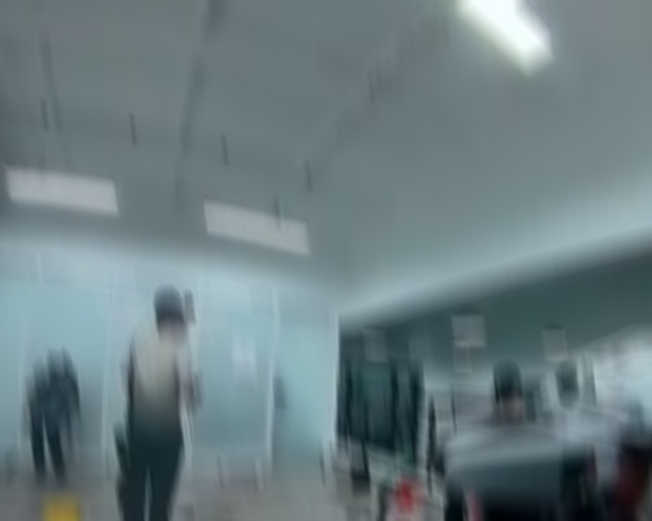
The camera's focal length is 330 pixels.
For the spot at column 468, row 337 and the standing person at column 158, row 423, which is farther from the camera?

The spot at column 468, row 337

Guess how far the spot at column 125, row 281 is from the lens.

14.4 ft

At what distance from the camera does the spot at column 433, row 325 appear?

17.2 ft

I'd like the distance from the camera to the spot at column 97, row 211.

14.8 ft

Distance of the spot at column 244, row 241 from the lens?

17.5 ft

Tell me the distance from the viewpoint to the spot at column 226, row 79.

10.8 ft

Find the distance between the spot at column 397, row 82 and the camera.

10.2 ft

